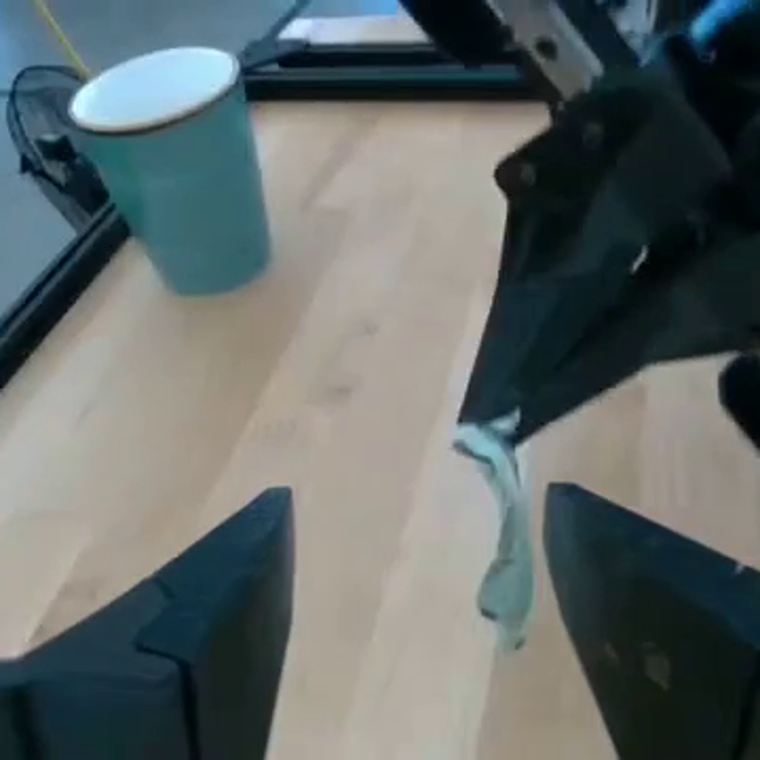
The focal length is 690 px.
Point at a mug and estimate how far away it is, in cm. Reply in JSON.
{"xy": [161, 115], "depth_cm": 33.3}
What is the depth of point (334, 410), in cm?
34.2
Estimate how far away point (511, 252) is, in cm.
16.2
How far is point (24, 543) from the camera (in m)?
0.314
